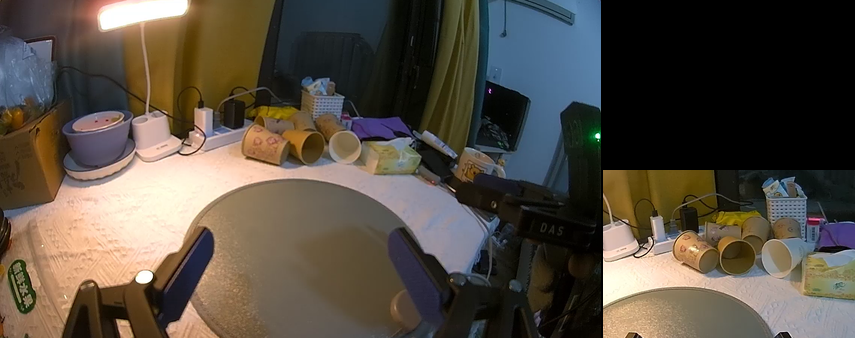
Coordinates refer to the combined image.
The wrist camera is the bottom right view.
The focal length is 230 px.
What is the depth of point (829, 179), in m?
0.681
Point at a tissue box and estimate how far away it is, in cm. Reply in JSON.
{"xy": [835, 278], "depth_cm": 32.2}
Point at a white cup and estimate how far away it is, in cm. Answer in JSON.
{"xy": [781, 256], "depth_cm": 41.1}
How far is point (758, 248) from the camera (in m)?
0.502
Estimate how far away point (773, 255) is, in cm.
42.4
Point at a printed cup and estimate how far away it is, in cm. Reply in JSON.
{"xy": [695, 251], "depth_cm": 44.2}
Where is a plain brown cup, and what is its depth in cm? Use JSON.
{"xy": [736, 254], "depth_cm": 46.2}
